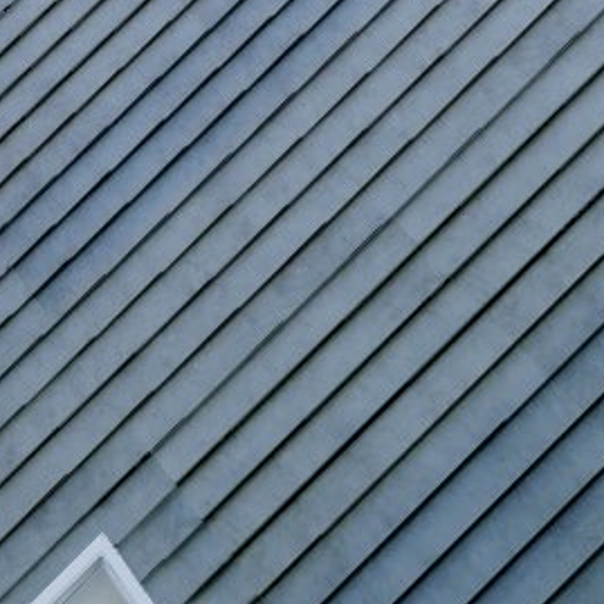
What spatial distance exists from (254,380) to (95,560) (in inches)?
54.5

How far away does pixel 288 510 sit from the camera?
14.5 feet

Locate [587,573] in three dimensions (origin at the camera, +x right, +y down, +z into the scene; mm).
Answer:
(1491, 1361, 4087)

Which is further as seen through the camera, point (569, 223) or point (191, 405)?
point (191, 405)

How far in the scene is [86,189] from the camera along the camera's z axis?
4.71m

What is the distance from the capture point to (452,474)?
423cm

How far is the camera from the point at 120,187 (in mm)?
4671

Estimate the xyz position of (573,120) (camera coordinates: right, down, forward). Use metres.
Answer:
(1.61, -1.08, 4.08)

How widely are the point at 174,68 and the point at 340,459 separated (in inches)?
104

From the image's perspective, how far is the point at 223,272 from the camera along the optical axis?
4.52 metres

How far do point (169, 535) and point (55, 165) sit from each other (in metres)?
2.40

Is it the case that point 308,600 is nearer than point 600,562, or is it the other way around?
point 600,562

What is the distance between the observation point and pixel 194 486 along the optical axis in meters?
4.54

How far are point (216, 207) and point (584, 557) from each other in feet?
9.20

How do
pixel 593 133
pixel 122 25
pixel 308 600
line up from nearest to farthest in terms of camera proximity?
pixel 593 133 < pixel 308 600 < pixel 122 25

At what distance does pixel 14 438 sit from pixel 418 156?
304cm

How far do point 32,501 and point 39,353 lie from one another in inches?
33.8

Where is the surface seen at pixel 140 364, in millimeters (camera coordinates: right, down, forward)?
(-985, 345, 4624)

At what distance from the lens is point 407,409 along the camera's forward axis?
4.28 m

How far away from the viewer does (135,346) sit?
462 cm

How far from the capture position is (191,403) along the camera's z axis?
14.9ft

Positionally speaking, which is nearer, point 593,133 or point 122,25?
point 593,133

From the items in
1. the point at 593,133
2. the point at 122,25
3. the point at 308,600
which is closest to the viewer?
the point at 593,133
